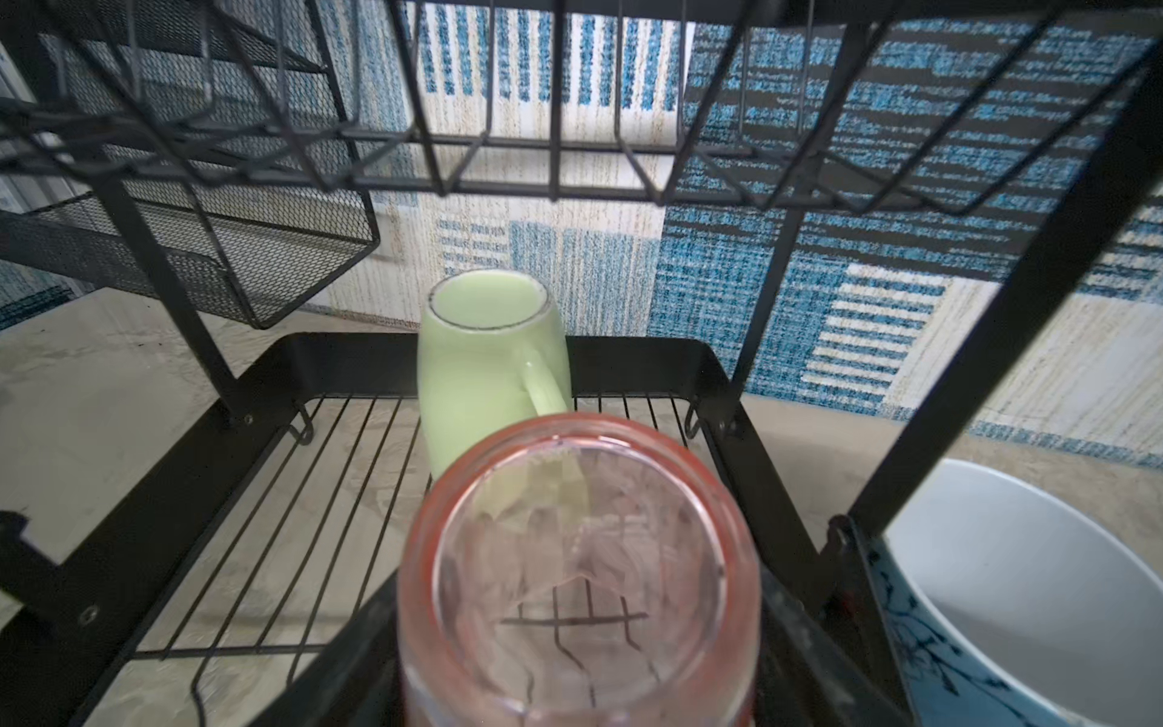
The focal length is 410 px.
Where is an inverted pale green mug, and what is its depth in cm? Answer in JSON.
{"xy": [479, 377], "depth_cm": 19.1}
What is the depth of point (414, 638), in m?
0.069
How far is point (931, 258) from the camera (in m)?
0.294
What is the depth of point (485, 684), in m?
0.067
